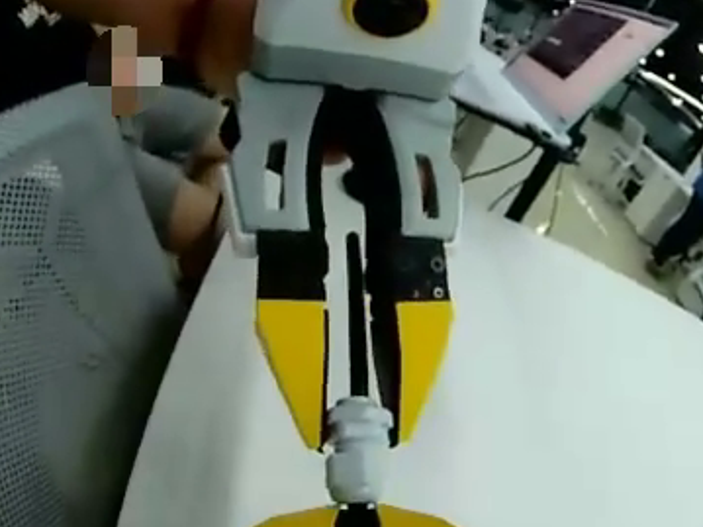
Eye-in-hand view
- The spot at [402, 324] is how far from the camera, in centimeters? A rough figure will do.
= 14
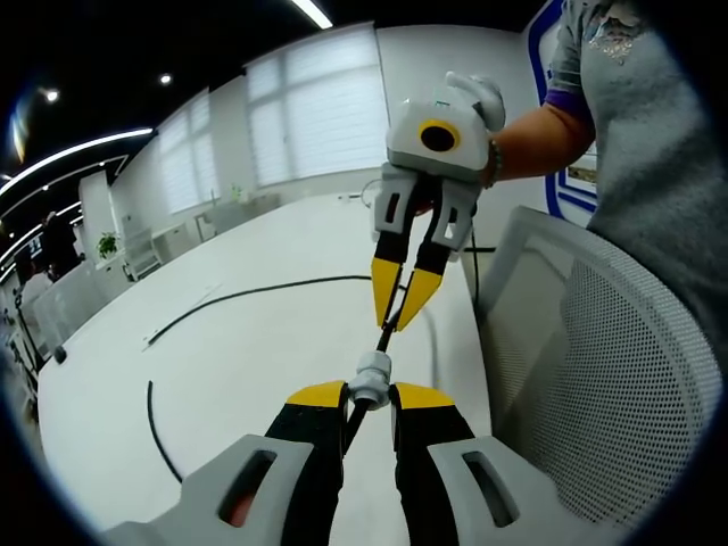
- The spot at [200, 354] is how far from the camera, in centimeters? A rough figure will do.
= 31
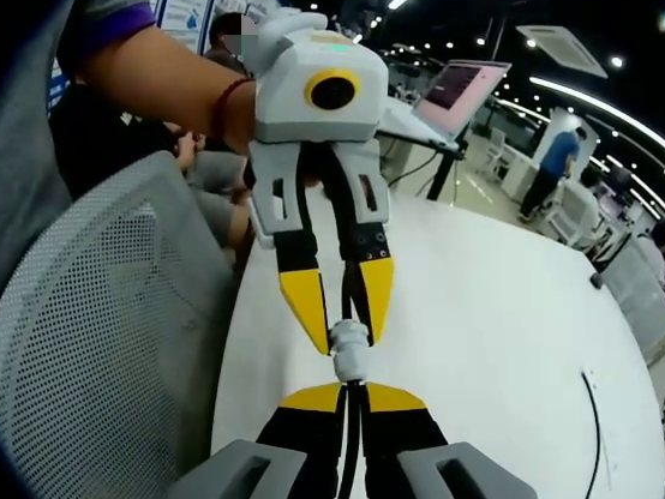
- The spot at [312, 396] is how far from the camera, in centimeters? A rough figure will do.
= 8
